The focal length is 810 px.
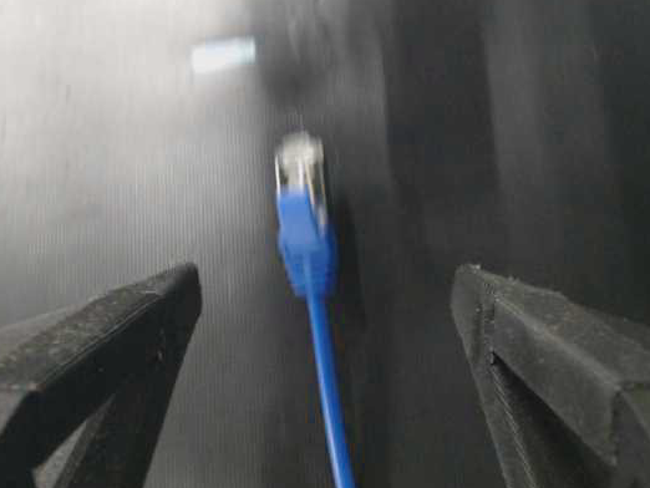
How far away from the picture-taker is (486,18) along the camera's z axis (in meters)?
0.212

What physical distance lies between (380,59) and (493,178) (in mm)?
44

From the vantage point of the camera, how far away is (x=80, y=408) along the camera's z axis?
98 mm

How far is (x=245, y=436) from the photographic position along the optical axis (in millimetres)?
189

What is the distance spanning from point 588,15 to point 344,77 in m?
0.064

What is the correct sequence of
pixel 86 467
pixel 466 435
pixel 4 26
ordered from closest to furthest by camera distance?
pixel 86 467 → pixel 466 435 → pixel 4 26

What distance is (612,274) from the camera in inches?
7.47

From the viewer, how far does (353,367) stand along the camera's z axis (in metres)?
0.190

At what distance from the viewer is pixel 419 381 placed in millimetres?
188

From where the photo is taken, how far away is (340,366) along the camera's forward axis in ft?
0.626

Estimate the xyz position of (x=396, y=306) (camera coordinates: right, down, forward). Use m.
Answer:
(0.017, 0.015, 0.193)

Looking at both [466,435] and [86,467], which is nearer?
[86,467]

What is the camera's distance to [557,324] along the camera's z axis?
11.0 centimetres

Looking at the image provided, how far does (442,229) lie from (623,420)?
11.4 cm

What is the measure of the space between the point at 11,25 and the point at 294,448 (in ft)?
0.465

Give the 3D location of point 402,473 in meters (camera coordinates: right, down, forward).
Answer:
(0.018, 0.052, 0.182)

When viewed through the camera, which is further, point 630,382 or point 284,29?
point 284,29

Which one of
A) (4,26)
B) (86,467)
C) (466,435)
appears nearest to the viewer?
(86,467)

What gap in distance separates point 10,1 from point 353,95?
0.338 ft

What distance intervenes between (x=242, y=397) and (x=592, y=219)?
0.094 meters

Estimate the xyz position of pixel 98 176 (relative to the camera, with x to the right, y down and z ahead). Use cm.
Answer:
(-5.9, -1.8, 21.2)

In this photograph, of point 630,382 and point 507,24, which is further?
point 507,24

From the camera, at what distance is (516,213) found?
0.644 ft
